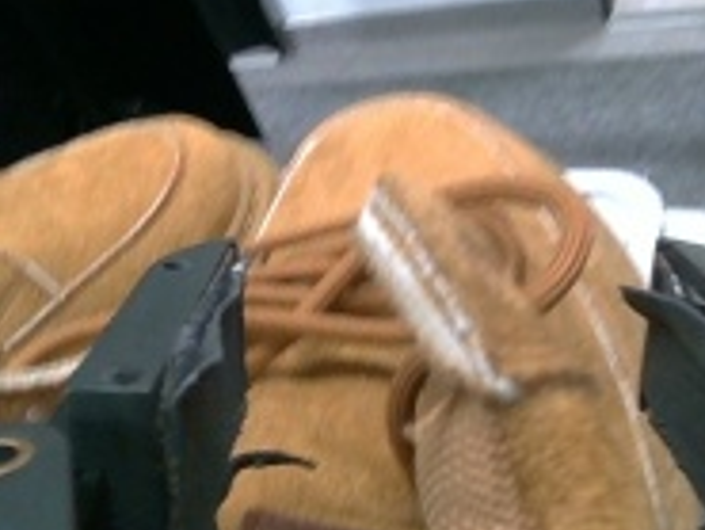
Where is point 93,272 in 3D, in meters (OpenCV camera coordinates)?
(-0.077, 0.002, 0.250)

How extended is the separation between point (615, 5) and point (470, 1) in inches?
11.35

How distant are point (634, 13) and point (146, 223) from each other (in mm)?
1549

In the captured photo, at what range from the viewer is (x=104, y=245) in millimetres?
254

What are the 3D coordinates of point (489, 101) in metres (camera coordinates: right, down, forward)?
(0.263, -0.314, 1.574)

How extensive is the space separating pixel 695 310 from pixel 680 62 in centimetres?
153.0

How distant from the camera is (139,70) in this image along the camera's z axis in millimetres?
1394

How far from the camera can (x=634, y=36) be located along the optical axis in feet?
5.097

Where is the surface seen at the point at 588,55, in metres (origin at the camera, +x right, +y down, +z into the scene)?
(0.452, -0.400, 1.562)

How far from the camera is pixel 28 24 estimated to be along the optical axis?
1.366 metres

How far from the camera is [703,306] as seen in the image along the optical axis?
8.9cm

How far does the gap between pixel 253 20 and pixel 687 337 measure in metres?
1.820

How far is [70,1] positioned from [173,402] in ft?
4.534

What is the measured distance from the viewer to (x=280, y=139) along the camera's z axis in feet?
5.654

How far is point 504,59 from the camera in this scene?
1642mm

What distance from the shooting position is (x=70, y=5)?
132.5cm

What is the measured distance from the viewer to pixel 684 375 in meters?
0.090

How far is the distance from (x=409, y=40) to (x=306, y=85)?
0.245m
